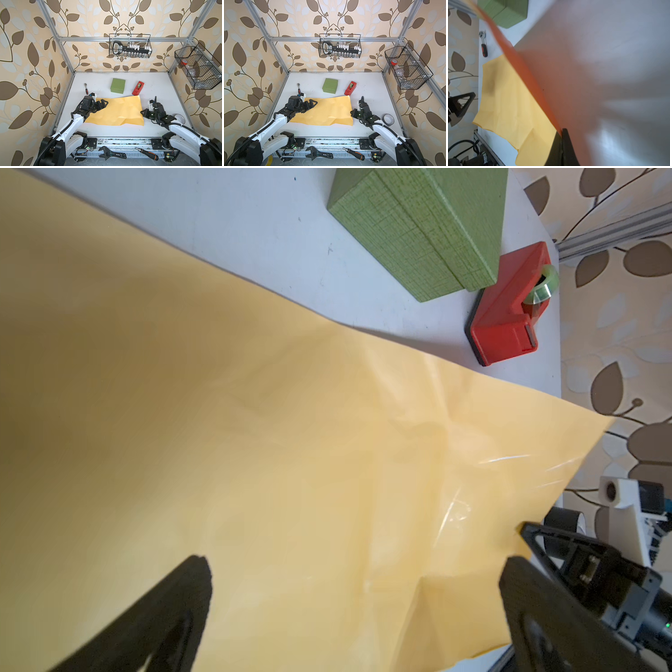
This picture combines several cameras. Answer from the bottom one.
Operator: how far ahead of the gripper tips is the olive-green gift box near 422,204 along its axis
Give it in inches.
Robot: 6.8 in
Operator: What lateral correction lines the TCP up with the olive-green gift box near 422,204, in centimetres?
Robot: 4.6 cm right
